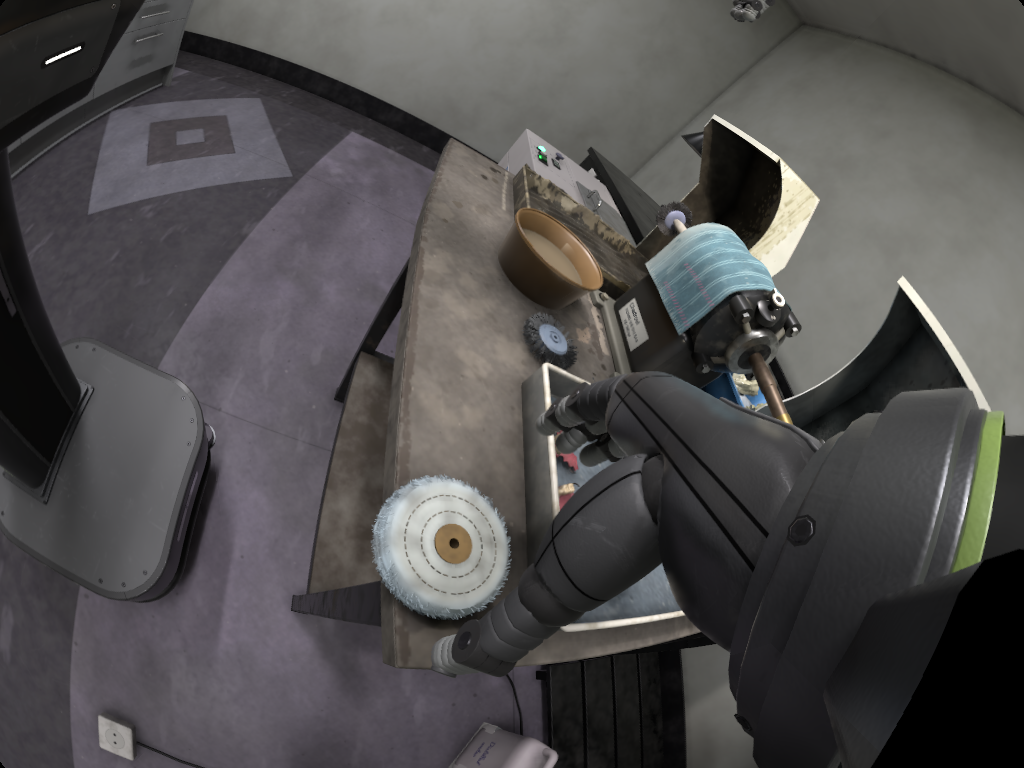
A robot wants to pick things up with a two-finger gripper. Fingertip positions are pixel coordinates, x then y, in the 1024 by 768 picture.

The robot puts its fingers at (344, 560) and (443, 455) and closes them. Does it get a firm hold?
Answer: No

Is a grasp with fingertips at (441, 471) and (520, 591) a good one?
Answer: No

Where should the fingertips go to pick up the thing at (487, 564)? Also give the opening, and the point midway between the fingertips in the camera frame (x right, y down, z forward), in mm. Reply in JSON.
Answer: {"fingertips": [[411, 473], [468, 621]], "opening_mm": 90, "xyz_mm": [-40, 90, 195]}

